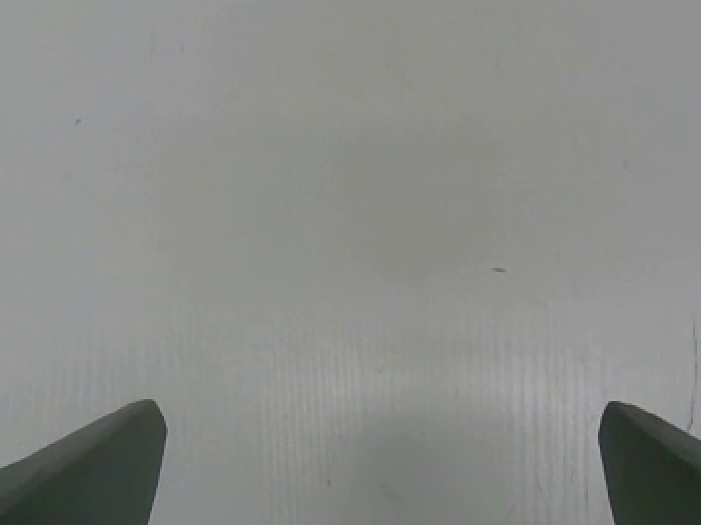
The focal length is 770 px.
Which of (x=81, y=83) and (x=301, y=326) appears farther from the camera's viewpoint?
(x=81, y=83)

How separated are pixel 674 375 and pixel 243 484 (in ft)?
0.656

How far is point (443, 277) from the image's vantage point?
351 mm

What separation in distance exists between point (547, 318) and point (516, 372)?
0.028 metres

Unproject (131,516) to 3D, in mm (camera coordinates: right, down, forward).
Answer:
(-37, 43, 129)

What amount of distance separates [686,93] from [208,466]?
281 millimetres

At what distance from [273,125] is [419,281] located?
0.103m

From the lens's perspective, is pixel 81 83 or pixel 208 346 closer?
pixel 208 346

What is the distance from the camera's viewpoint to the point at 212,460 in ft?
1.138

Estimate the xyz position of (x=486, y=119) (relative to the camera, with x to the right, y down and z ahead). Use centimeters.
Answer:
(6.5, -6.8, 36.3)

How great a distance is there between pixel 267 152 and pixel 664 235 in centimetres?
18.8

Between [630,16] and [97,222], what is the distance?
272 mm

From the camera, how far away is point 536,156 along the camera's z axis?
0.357m

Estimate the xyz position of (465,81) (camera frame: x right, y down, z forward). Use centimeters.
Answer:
(5.5, -8.6, 36.8)

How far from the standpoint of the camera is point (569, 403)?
335mm

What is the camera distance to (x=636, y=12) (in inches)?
14.42

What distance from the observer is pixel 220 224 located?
14.45 inches

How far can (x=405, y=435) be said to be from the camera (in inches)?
13.37

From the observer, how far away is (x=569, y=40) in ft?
1.203

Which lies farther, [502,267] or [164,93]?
[164,93]

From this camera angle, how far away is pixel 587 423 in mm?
332
